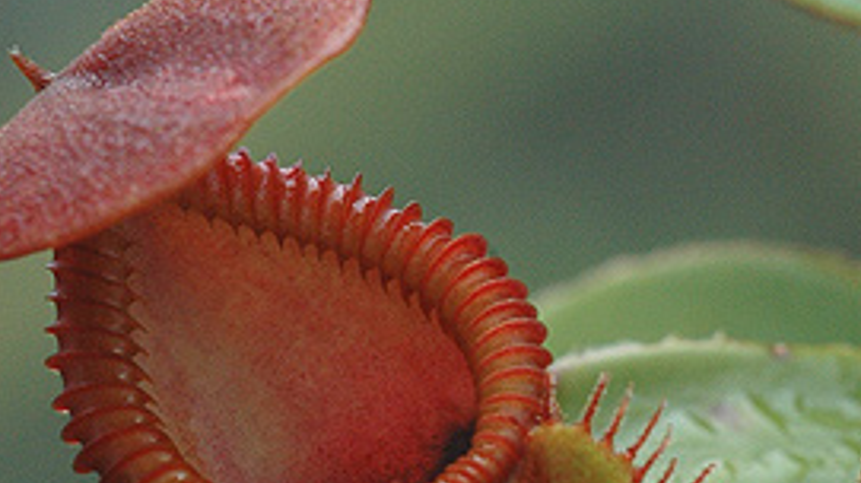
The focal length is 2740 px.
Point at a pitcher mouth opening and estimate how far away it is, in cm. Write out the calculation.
Location: (293, 370)
Edge pixels: (58, 344), (548, 395)
Apparent size = √((548 - 58)² + (395 - 344)²) = 493 px
Physical size ≈ 3.2 cm
Depth = focal length · physical size / apparent size = 2740 · 3.2 / 493 = 17.8 cm
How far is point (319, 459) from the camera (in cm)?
18.0
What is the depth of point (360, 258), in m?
0.177
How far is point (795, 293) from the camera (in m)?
0.261
